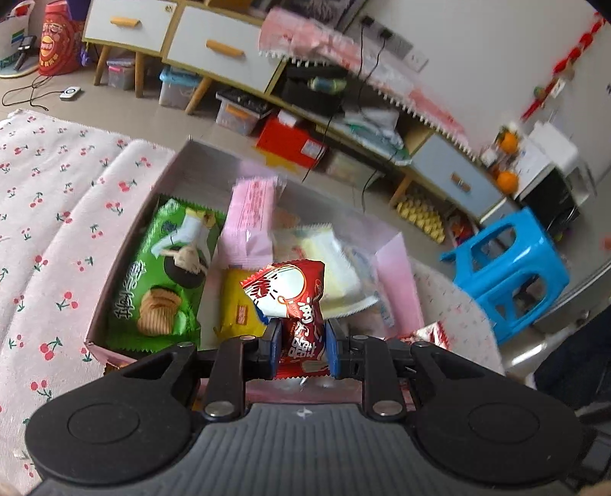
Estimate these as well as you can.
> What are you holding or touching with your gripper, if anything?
A red snack packet
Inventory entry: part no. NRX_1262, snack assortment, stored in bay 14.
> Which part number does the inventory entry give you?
NRX_1262
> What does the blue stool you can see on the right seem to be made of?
Plastic
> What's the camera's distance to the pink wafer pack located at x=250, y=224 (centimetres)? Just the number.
20.0
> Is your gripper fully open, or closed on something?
Closed on something
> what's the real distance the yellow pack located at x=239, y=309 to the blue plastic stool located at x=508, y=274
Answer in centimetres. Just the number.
92.7
